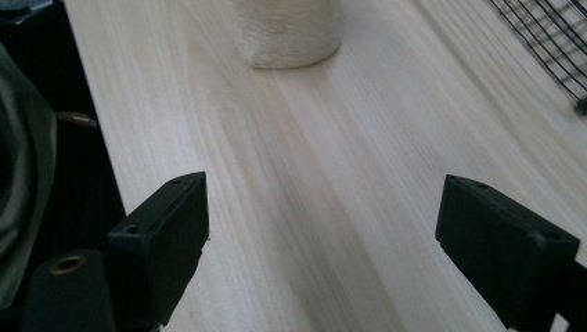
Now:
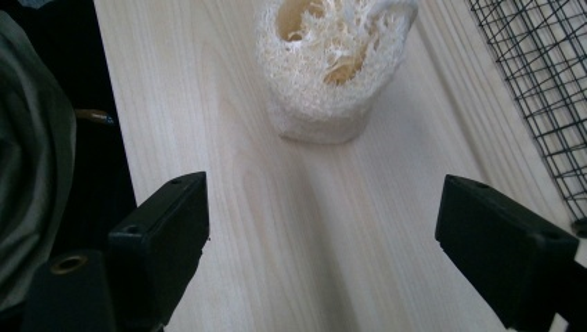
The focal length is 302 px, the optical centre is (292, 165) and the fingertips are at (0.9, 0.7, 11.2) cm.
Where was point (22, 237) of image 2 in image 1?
[1, 231]
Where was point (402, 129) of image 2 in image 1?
[376, 44]
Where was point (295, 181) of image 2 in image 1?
[275, 110]
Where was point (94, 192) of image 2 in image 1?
[78, 187]
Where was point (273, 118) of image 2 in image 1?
[244, 51]
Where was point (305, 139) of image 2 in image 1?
[278, 65]
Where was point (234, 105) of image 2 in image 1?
[204, 49]
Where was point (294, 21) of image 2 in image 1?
out of view
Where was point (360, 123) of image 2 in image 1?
[332, 38]
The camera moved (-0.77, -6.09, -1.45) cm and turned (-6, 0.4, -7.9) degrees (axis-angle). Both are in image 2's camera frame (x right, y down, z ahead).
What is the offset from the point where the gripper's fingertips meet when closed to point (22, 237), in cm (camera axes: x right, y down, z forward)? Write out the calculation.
Match in image 1: (1, 231)
Lens distortion: small
Corrected for the turn = (1, 231) rotated by (6, -0.4, 7.9) degrees = (-4, 159)
Disparity in y = 159 - 237 = -78 px
Pixels from centre = 159 - 165 = -6 px
Depth = (focal length * move down - pixels from centre * move ahead) / disparity = (302 * (-6.09) - (-6) * (-1.45)) / (-78) = (-1839.18 - 8.7) / (-78) = -1847.88 / (-78) = 23.7 cm
Right of the camera ~ -21.4 cm
Down from the camera ~ 5.7 cm
From the fingertips = (right, down, depth) - fingertips = (-21.4, 5.7, 23.7) - (0.9, 0.7, 11.2) = (-22.3, 5.0, 12.5) cm
Between the fingers? no
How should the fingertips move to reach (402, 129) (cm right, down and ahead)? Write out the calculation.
Match in image 1: (376, 44)
Lens distortion: small
Corrected for the turn = (376, 44) rotated by (6, -0.4, 7.9) degrees = (396, 19)
Disparity in y = 19 - 129 = -110 px
Pixels from centre = 19 - 165 = -146 px
Depth = (focal length * move down - pixels from centre * move ahead) / disparity = (302 * (-6.09) - (-146) * (-1.45)) / (-110) = (-1839.18 - 211.7) / (-110) = -2050.88 / (-110) = 18.6 cm
Right of the camera = (x - centre x) * depth / focal length = (402 - 292) * 18.6 / 302 = 6.8 cm
Down from the camera = (y - centre y) * depth / focal length = (129 - 165) * 18.6 / 302 = -2.2 cm
From the fingertips = (right, down, depth) - fingertips = (6.8, -2.2, 18.6) - (0.9, 0.7, 11.2) = (5.9, -2.9, 7.4) cm
Between the fingers? no
